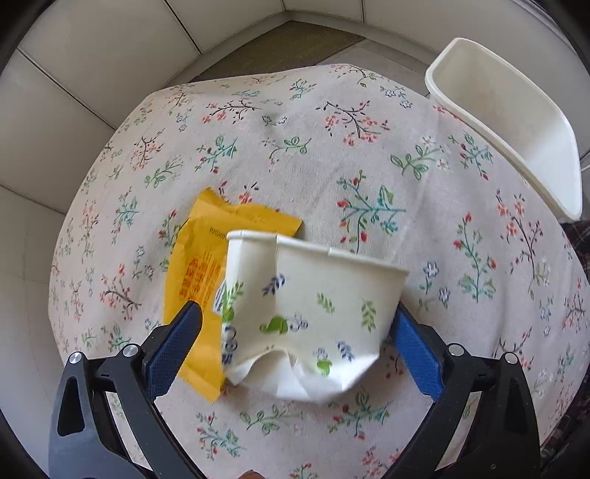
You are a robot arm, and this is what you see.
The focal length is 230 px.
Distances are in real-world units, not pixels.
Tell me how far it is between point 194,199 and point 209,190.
1.4 cm
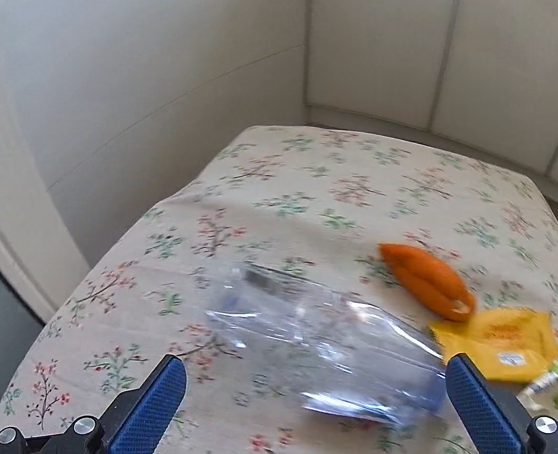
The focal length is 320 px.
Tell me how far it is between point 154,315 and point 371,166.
27.9 cm
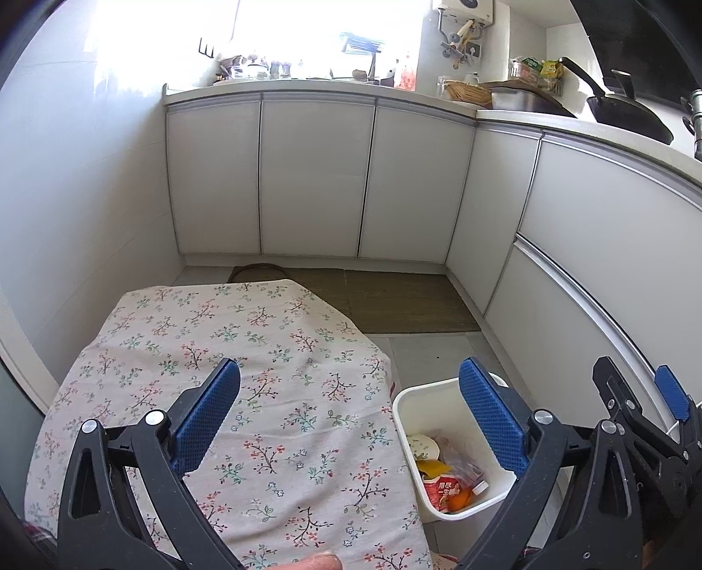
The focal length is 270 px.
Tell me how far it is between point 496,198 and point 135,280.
125.6 cm
